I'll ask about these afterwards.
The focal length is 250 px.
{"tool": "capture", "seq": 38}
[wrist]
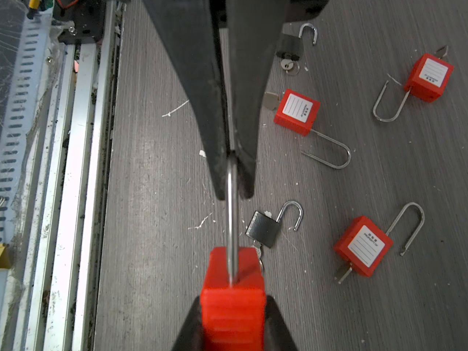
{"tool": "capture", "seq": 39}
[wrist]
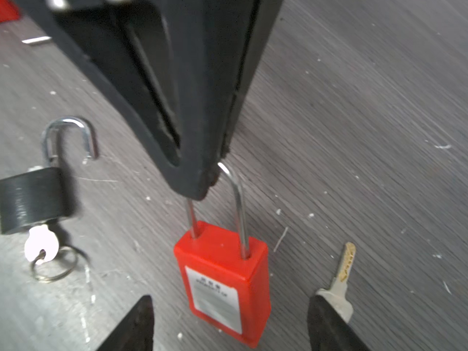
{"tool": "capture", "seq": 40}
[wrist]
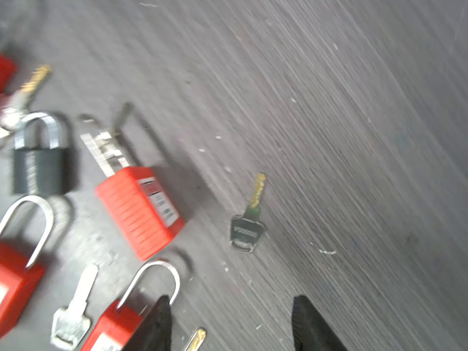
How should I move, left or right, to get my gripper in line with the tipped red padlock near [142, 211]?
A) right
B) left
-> B
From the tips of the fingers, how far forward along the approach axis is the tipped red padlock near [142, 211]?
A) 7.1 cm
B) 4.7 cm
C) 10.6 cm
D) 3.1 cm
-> B
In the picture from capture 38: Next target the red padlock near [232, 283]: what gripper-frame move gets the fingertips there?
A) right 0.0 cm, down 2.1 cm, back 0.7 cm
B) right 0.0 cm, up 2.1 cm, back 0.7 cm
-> B
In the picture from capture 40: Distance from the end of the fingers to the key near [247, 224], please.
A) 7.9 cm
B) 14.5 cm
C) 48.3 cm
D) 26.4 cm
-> A
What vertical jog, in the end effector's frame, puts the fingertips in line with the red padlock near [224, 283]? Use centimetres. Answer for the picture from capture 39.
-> up 0.3 cm
